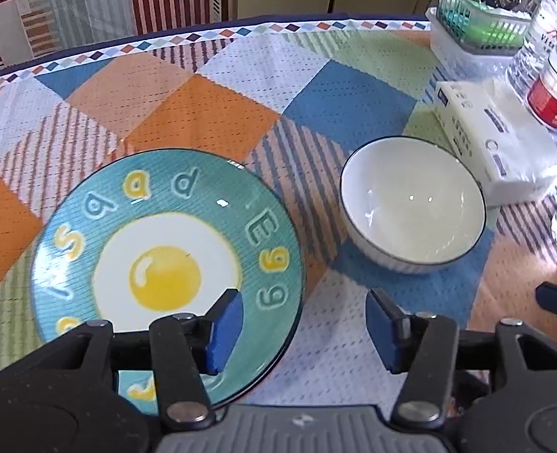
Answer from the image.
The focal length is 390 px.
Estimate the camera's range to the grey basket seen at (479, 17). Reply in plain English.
Along the camera's viewing axis, the grey basket seen at (479, 17) is 36.4 cm out.
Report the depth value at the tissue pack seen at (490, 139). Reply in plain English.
From where the picture was taken, the tissue pack seen at (490, 139) is about 33.4 cm away.
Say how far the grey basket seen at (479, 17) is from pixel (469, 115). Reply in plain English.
The direct distance between the grey basket seen at (479, 17) and pixel (469, 115) works out to 13.6 cm.
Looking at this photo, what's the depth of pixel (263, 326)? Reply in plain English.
The depth of pixel (263, 326) is 26.2 cm.
